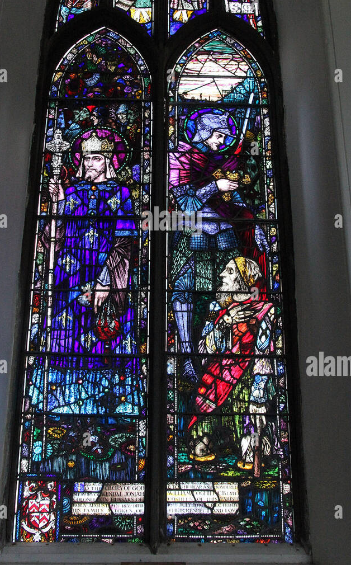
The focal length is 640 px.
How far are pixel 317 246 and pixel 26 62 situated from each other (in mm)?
1757

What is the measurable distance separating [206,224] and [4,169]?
1006 mm

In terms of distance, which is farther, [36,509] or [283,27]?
[283,27]

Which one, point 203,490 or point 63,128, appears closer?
point 203,490

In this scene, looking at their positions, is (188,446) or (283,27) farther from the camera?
(283,27)

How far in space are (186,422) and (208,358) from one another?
31 centimetres

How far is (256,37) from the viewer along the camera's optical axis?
3574 millimetres

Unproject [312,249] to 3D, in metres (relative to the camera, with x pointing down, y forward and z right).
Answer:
(-0.15, 2.92, 0.62)

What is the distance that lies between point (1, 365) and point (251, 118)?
1813 millimetres

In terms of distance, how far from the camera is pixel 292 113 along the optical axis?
328cm

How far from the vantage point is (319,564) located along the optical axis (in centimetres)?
265

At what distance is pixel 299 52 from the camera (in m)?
3.22

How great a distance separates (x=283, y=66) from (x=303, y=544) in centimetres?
237

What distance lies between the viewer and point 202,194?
326 cm

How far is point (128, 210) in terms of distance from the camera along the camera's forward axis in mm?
3218

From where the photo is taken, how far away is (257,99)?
3.48 metres

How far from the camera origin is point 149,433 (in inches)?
113

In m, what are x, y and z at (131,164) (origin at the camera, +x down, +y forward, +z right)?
(-0.61, 3.31, -0.23)

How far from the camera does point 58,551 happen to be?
8.80 feet

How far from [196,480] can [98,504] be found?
43 centimetres

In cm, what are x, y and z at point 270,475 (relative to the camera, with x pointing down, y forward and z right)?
(84, 285, 41)
